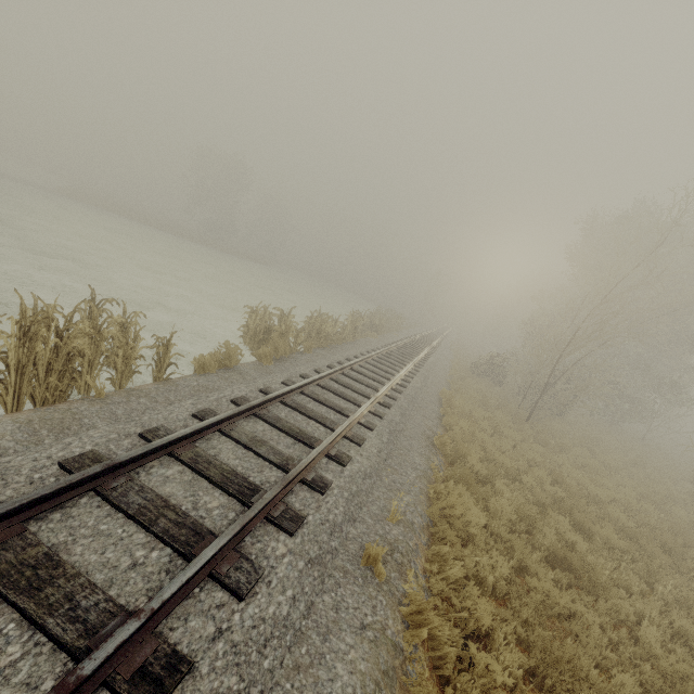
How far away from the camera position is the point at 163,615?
2748 mm

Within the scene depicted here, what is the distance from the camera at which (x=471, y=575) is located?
18.1ft

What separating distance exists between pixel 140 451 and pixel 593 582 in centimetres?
780

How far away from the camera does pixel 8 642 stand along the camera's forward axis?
7.60 ft

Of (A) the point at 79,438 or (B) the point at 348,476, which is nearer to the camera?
(A) the point at 79,438

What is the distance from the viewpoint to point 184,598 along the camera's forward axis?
2947 mm

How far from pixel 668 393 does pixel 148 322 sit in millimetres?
30701

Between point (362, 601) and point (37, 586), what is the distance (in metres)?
2.96

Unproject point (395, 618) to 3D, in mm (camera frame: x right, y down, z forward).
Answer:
(535, 3009, 3844)

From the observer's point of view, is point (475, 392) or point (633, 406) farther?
point (633, 406)

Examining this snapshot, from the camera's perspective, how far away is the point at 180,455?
4.58 m

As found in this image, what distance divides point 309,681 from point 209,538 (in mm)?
1533

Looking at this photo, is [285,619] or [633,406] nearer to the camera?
[285,619]

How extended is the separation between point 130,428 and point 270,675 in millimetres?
3443

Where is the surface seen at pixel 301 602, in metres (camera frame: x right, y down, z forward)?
(-0.45, 2.57, 3.49)

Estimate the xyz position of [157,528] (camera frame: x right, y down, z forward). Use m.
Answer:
(-1.89, 1.81, 3.46)

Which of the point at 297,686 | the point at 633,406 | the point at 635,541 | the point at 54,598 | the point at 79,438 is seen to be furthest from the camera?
the point at 633,406

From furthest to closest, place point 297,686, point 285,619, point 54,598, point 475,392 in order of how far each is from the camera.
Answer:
point 475,392 → point 285,619 → point 297,686 → point 54,598

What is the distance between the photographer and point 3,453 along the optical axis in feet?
12.6

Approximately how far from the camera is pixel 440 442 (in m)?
9.34

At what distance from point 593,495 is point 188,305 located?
655 inches
